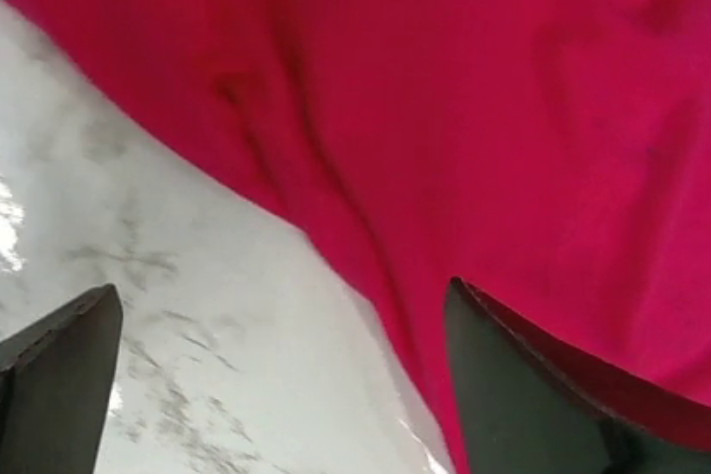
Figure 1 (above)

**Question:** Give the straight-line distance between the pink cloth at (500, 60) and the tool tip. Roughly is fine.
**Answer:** about 117 millimetres

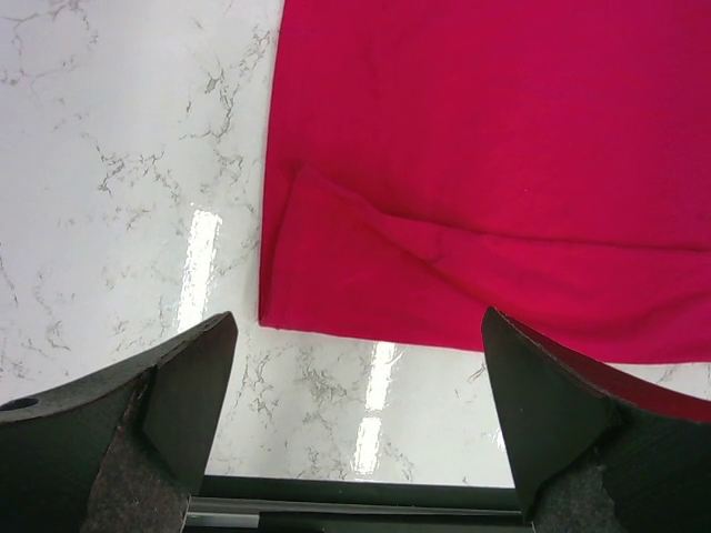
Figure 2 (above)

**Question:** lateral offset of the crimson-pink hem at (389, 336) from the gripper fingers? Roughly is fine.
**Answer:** right by 23 millimetres

